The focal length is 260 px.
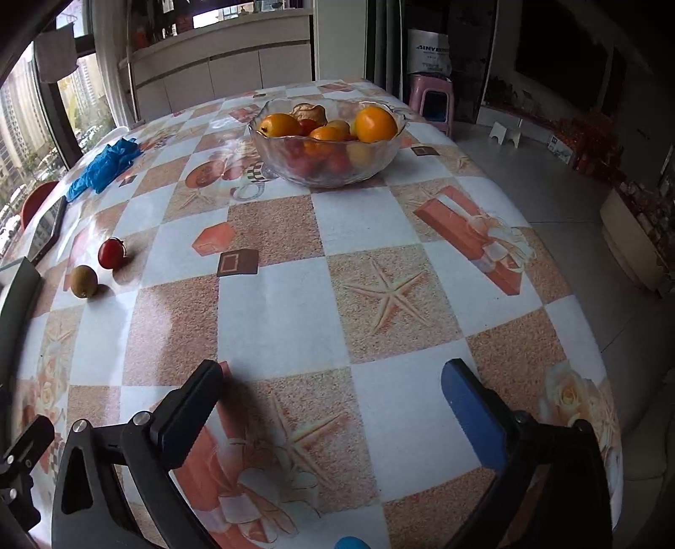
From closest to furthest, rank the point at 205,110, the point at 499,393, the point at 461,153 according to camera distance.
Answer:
the point at 499,393 → the point at 461,153 → the point at 205,110

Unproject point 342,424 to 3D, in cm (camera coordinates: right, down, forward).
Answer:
(0.5, 5.8, 10.1)

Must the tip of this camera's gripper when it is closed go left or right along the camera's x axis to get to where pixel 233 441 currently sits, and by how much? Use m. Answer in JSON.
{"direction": "left", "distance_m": 0.045}

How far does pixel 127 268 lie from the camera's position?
151mm

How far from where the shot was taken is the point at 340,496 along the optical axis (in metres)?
0.08

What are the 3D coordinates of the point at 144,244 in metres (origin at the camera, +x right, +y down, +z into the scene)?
(-0.146, -0.035, 0.164)

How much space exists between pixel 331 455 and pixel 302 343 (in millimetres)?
54

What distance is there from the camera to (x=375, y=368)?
0.377ft

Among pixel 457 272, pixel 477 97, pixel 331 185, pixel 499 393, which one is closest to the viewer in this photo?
pixel 499 393

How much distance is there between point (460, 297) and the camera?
0.13m

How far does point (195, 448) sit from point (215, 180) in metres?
0.21

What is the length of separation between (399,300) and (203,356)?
0.11m

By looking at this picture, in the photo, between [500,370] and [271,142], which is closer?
[500,370]

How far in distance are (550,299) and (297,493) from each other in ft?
0.60

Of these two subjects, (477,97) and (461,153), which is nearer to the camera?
(461,153)

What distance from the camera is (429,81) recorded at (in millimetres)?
1075

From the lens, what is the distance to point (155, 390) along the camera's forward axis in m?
0.10

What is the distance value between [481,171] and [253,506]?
0.30 m

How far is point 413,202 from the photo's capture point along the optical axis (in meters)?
0.18

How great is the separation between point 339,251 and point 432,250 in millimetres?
59

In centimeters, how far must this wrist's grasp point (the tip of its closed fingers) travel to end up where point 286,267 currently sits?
5.9

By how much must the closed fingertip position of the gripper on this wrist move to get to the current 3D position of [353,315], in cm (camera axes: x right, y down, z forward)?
(1.0, -2.3, 0.1)

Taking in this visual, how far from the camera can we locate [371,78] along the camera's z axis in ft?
3.54

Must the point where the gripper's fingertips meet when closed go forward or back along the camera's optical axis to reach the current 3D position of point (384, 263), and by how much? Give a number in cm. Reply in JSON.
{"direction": "forward", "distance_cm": 1.9}

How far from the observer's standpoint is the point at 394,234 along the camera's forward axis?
0.532ft

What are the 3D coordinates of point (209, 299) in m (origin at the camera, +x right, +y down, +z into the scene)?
(-0.069, 0.006, 0.136)
